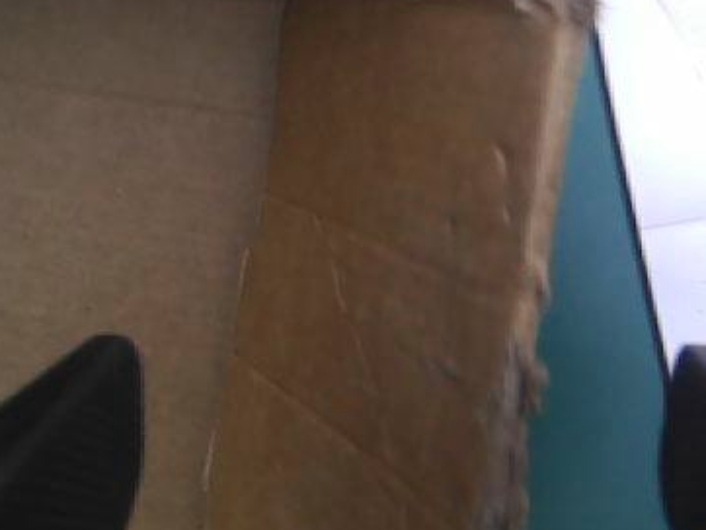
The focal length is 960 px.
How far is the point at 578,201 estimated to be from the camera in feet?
0.797

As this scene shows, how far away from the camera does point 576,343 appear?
0.797 feet

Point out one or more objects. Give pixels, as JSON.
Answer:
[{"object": "tray floor", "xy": [6, 162]}]

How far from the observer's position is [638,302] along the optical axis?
0.795 ft

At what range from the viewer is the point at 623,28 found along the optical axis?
0.246 metres

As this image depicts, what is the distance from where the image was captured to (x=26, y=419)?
0.324 feet

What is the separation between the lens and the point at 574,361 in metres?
0.243

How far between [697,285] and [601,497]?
5.8cm

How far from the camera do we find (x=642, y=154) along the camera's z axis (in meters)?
0.245

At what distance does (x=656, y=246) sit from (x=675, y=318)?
0.019m

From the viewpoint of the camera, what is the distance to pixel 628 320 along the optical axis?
9.53 inches

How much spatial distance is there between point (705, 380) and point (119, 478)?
0.068 meters

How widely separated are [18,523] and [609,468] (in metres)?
0.179

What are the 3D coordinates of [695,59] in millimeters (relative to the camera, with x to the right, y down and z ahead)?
(89, -53, 244)

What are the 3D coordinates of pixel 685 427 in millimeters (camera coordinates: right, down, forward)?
(39, 19, 115)
